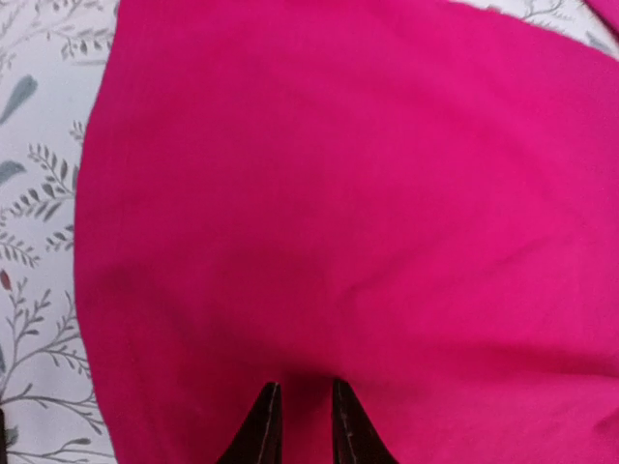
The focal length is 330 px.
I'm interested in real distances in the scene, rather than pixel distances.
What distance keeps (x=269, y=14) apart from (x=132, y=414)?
0.17 m

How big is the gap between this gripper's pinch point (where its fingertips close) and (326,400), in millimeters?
14

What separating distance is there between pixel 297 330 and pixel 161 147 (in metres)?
0.08

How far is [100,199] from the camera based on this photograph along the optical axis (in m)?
0.11

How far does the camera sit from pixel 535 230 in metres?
0.12

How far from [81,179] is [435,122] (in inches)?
5.71

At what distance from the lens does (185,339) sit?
0.10 m

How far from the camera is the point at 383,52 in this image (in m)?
0.13

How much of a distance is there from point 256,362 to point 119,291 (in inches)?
2.20

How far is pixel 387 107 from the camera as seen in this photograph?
0.399 ft

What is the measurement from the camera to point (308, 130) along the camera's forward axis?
0.12 meters

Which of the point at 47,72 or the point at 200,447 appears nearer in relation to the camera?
the point at 200,447

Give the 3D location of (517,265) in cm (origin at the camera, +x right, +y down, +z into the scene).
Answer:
(8.6, 1.5, 11.5)

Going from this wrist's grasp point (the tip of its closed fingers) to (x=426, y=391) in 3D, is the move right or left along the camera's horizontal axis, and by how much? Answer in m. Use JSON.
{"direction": "right", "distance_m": 0.044}

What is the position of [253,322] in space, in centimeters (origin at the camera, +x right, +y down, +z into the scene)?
(-1.8, 3.2, 10.6)

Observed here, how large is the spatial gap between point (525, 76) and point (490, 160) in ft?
0.20

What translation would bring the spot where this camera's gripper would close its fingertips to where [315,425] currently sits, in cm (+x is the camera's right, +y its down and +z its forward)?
(0.3, 1.8, 0.9)

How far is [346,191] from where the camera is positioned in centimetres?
11.5

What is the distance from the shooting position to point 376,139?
119 mm

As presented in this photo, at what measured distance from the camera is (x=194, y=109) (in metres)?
0.12

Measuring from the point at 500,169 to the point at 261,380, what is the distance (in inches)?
4.90

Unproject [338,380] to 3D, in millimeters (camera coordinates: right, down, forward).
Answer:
(10, 48, 96)

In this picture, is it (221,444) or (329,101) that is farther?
(329,101)

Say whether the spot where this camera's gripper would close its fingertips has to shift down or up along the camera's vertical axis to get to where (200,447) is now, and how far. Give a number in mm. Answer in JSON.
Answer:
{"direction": "down", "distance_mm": 28}
